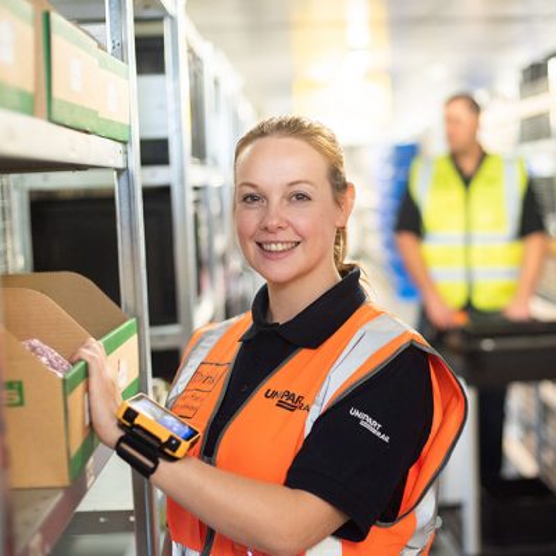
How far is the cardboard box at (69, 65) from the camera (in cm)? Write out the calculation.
Edge pixels: (70, 21), (74, 129)
Real size ≈ 17.6 cm
Apparent size = √((74 − 70)² + (129 − 21)²) = 108 px
Focal length ≈ 910 px
Depth = focal length × real size / apparent size = 910 × 17.6 / 108 = 148.3 cm
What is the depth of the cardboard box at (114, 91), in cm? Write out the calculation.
Edge pixels: (112, 56), (112, 139)
Real size ≈ 16.6 cm
Apparent size = 139 − 56 = 83 px
Depth = focal length × real size / apparent size = 910 × 16.6 / 83 = 182.0 cm
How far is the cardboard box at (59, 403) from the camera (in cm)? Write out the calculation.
Edge pixels: (58, 272), (67, 486)
Real size ≈ 33.0 cm
Apparent size = √((67 − 58)² + (486 − 272)²) = 214 px
Depth = focal length × real size / apparent size = 910 × 33.0 / 214 = 140.3 cm
